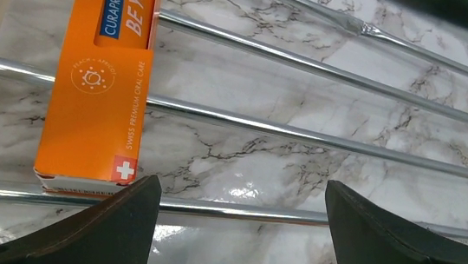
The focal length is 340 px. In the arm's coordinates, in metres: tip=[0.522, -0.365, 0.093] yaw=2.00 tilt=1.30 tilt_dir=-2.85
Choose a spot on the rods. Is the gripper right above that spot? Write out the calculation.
Rods: pixel (339, 142)
Spot straight below the gripper: (195, 216)
Offset right in the image ≈ 0.114 m
Offset up in the image ≈ 0.068 m
Image right, in the arm's axes = (cos(yaw), sin(yaw)) = (cos(2.00), sin(2.00)) = (-0.416, 0.909)
Image up, in the arm's axes = (-sin(yaw), cos(yaw)) = (-0.909, -0.416)
Move = offset right × image right + offset up × image up = 0.114 × (-0.416, 0.909) + 0.068 × (-0.909, -0.416) = (-0.109, 0.075) m
Target = tip + move = (0.522, -0.365) + (-0.109, 0.075) = (0.413, -0.290) m
Length of the move = √((-0.109)² + 0.075²) = 0.132 m
Lined up (within 0.02 m)? 0.132 ≥ 0.02, so no
